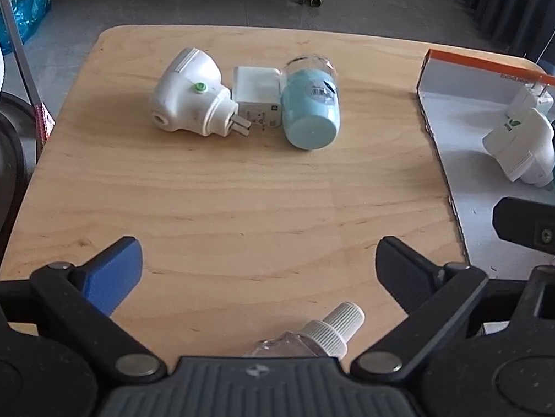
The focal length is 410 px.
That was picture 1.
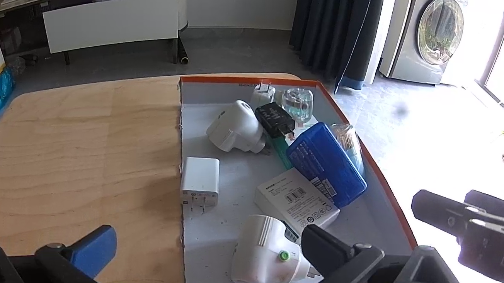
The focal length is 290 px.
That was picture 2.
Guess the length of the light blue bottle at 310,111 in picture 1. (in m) approx. 0.08 m
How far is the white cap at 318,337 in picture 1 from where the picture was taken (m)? approx. 0.19 m
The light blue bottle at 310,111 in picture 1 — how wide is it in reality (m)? approx. 0.04 m
